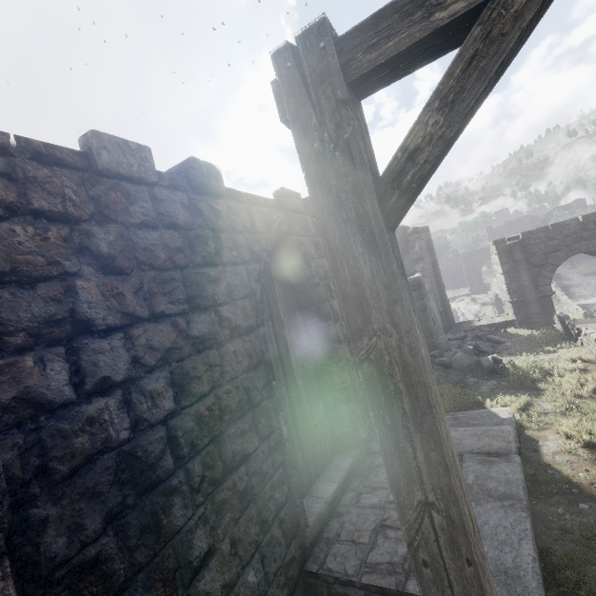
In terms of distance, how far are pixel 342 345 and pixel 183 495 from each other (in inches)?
151

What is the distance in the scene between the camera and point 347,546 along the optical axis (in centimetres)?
380

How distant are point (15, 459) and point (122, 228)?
1.68 m

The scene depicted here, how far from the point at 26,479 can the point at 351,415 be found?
4706 mm

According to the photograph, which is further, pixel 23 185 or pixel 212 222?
pixel 212 222

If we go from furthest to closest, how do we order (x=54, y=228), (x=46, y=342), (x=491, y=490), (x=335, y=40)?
1. (x=491, y=490)
2. (x=54, y=228)
3. (x=46, y=342)
4. (x=335, y=40)

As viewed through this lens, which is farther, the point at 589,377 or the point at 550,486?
the point at 589,377

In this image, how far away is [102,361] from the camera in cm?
220

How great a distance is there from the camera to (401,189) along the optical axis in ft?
4.12

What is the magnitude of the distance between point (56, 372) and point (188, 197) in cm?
201

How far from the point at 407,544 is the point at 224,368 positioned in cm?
225

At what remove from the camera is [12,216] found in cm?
191

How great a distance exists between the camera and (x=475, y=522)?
147 cm

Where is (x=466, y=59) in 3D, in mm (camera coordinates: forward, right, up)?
(1103, 615, 868)

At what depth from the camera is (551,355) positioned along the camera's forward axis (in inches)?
423

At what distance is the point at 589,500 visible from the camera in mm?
4312

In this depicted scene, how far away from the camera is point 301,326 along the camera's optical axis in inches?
210

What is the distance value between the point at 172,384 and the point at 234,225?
6.62ft

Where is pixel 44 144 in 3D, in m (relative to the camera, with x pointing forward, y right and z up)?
(2.14, -1.79, 1.08)

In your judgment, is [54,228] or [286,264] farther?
[286,264]

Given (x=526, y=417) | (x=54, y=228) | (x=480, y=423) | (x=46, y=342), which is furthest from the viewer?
(x=526, y=417)

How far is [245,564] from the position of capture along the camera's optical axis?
9.54 ft

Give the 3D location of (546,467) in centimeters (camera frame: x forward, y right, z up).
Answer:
(507, 413, -282)
